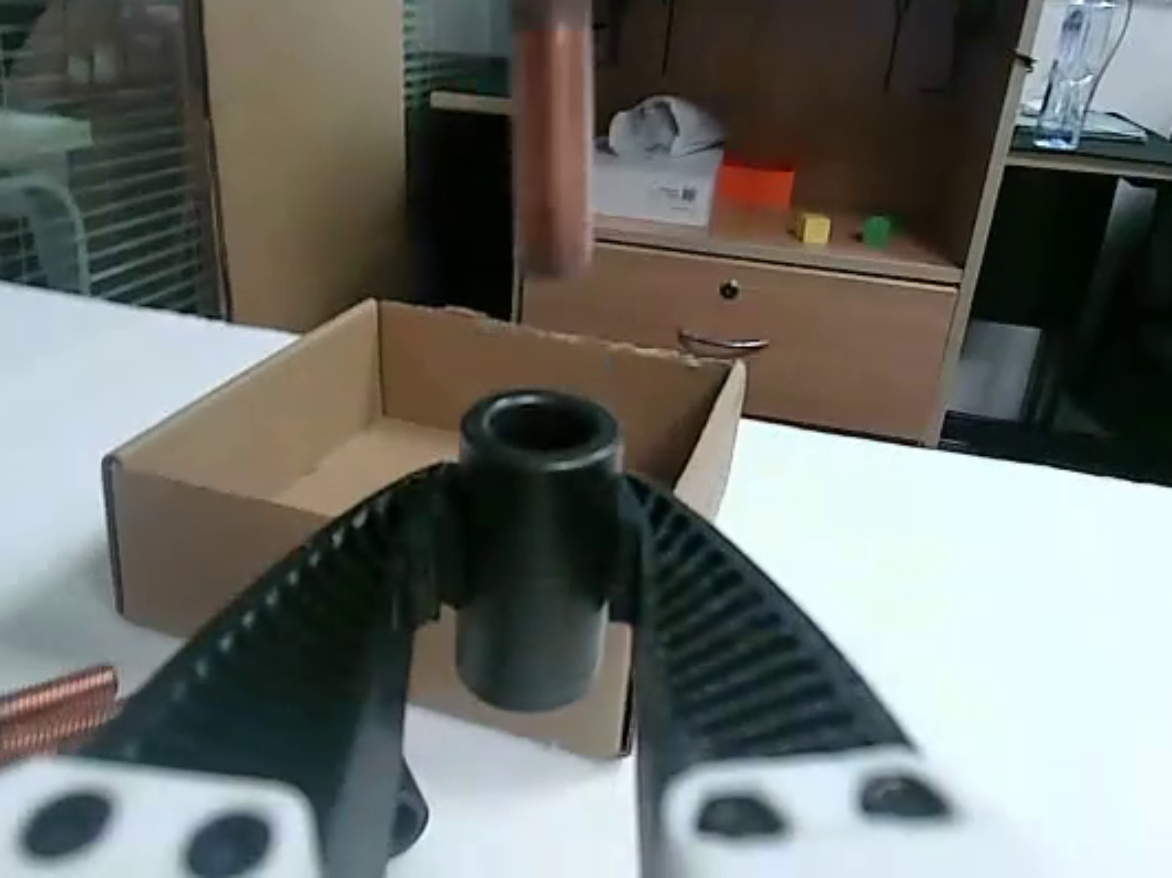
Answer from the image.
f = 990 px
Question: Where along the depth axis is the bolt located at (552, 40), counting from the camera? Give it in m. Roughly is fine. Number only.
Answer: 0.11

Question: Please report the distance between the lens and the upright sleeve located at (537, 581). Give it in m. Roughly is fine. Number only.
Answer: 0.12

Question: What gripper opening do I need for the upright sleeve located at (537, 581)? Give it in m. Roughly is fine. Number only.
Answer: 0.02

